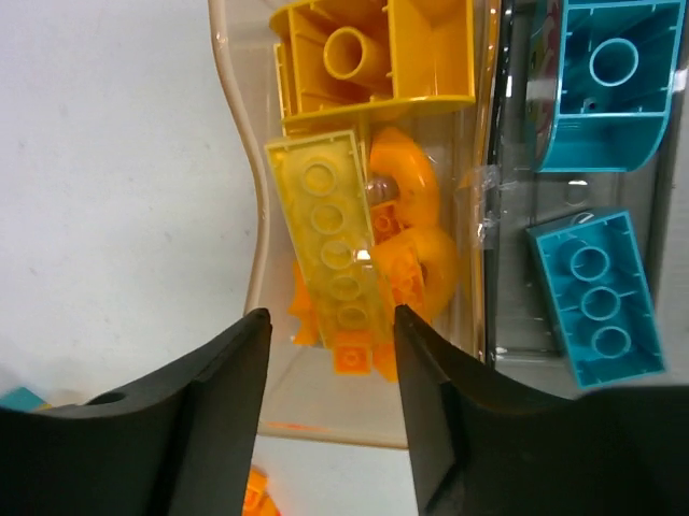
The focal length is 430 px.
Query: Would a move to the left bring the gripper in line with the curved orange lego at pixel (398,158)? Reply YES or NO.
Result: NO
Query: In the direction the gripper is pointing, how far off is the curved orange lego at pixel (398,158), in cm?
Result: 4.3
